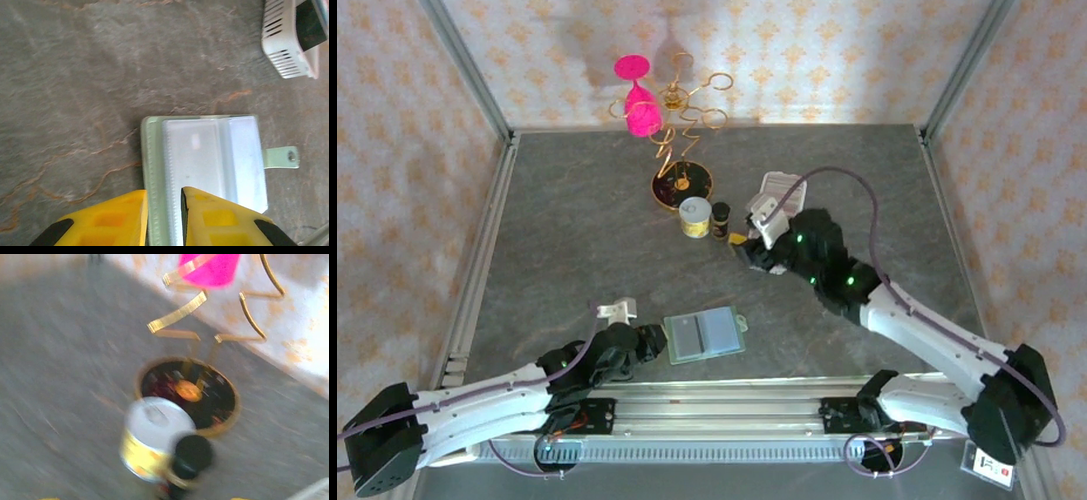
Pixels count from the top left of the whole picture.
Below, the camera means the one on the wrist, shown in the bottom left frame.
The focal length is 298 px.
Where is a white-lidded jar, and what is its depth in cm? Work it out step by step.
Pixel: (154, 435)
Opposite edges: (128, 468), (173, 403)
Size in the image = sqrt((173 - 128)**2 + (468 - 403)**2) = 79 px
Real size ~ 9.5 cm
Distance = focal length * real size / size in the image = 298 * 9.5 / 79 = 35.8 cm
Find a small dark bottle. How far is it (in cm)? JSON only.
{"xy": [184, 469], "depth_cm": 26.2}
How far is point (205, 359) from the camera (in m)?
0.534
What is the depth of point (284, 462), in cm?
40.5
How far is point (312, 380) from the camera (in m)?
0.531
